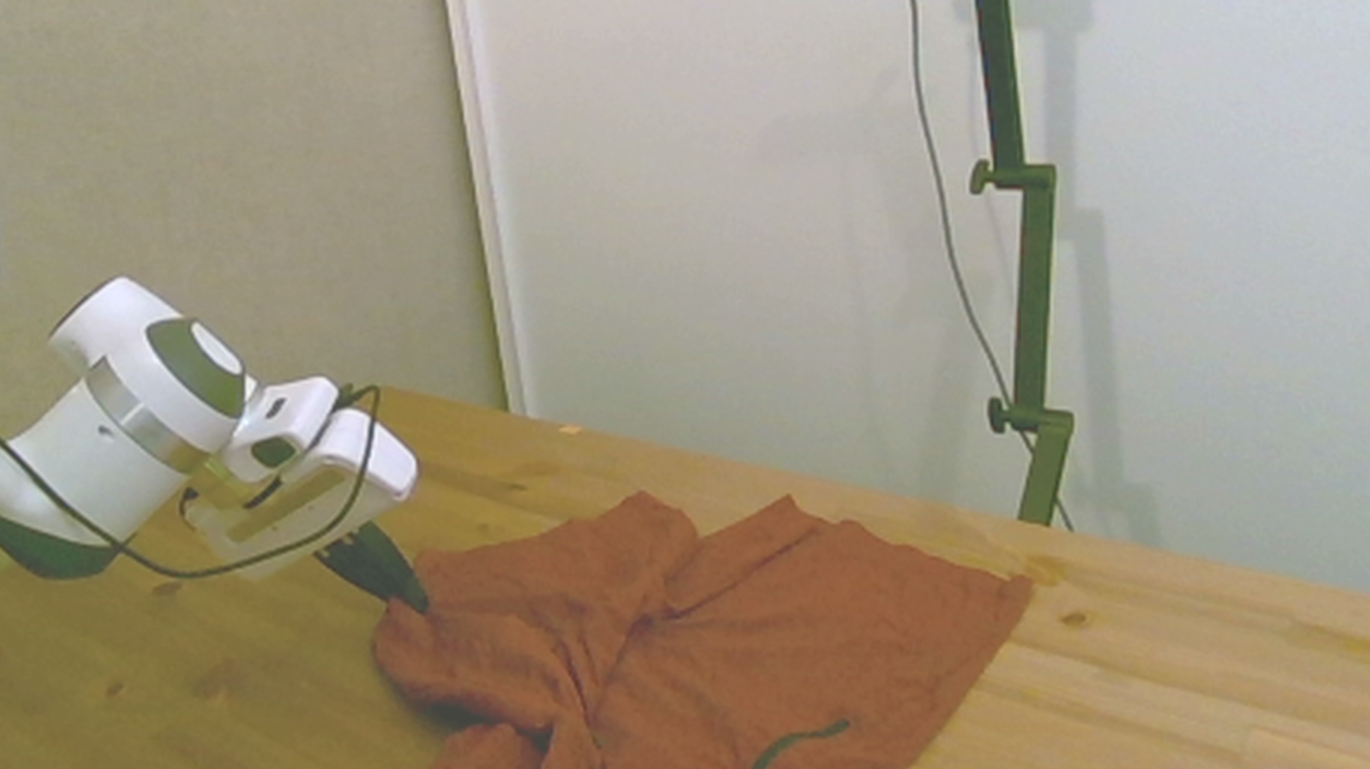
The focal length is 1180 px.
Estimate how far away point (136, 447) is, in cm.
73.5
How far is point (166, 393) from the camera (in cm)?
73.7
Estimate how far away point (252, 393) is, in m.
0.863
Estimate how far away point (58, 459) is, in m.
0.731
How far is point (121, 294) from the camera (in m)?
0.818
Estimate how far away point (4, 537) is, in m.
0.712
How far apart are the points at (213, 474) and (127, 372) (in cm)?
13.6
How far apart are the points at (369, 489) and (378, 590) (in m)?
0.120
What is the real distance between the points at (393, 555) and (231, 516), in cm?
12.7
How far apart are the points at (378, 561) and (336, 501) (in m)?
0.070
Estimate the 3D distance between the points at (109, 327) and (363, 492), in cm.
21.2
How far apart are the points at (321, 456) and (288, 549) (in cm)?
12.2
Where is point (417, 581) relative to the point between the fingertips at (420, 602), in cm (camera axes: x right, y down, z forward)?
-0.1, -1.9, -0.8
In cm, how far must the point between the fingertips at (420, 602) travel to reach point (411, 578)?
2.7
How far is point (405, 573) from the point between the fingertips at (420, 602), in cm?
3.4
